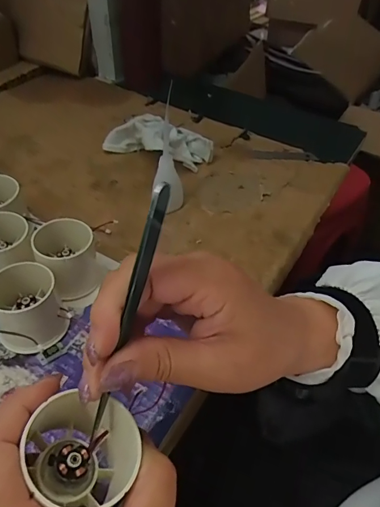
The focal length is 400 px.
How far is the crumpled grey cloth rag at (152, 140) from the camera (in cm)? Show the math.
Endpoints: (108, 133), (212, 158)
Real size ≈ 13.5 cm
Size in the image = √((212 − 108)² + (158 − 133)²) = 107 px
Depth = focal length × real size ÷ size in the image = 400 × 13.5 ÷ 107 = 50.5 cm
